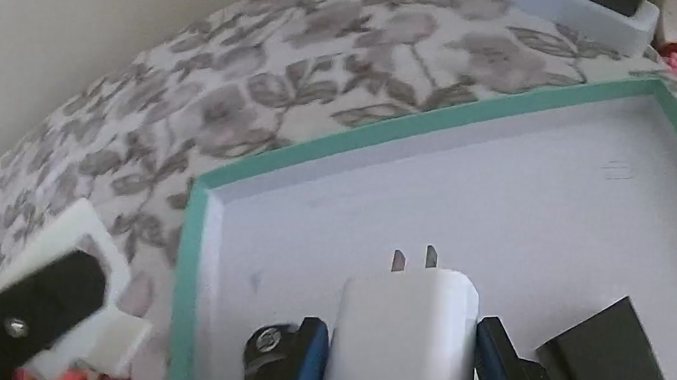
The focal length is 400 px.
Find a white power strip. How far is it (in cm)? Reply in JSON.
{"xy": [579, 4], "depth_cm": 24.8}
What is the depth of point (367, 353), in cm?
10.5
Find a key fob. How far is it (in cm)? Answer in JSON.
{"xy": [266, 347], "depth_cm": 17.8}
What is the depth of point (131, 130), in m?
0.327
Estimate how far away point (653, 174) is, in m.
0.198
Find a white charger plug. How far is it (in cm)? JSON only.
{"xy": [403, 350], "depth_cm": 10.3}
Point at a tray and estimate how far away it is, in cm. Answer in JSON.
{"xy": [455, 128], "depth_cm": 22.1}
